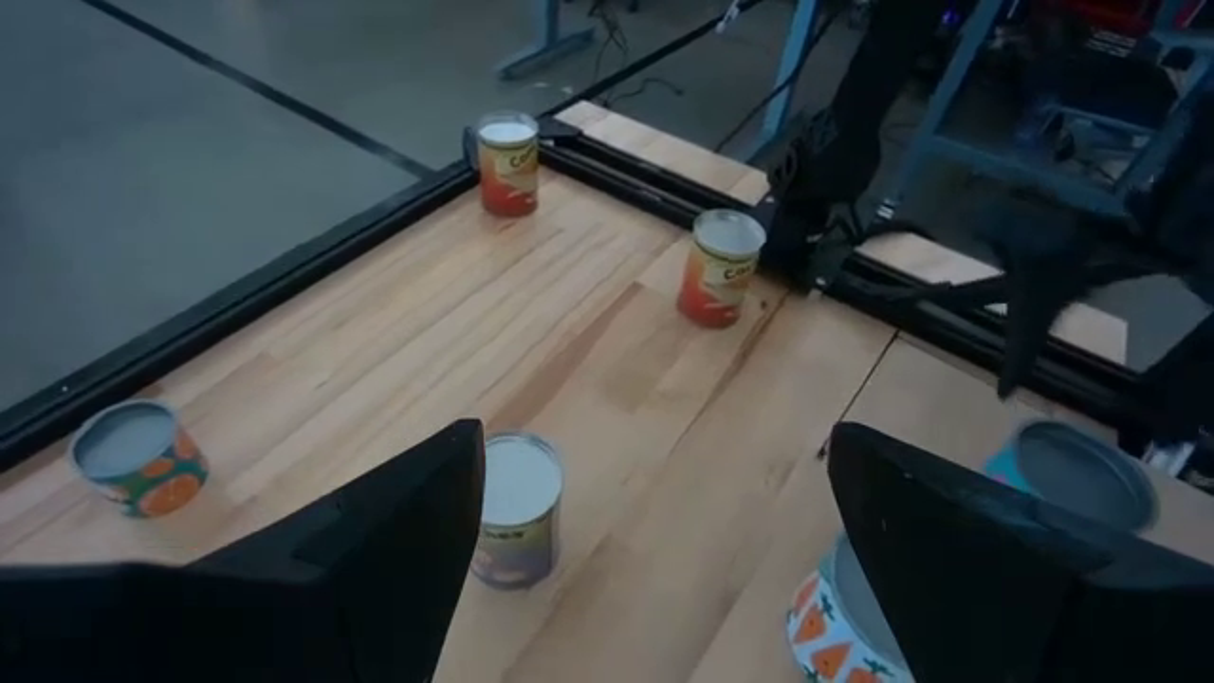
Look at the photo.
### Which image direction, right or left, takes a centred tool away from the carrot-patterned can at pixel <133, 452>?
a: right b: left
a: right

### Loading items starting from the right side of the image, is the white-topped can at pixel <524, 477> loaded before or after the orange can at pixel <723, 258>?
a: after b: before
a: after

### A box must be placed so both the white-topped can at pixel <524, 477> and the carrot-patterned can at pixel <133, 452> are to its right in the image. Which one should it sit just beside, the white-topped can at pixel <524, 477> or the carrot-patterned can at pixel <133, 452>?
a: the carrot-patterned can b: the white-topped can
a: the carrot-patterned can

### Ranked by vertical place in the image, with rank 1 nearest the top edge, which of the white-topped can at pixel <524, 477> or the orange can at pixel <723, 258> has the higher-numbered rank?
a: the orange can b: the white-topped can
b: the white-topped can

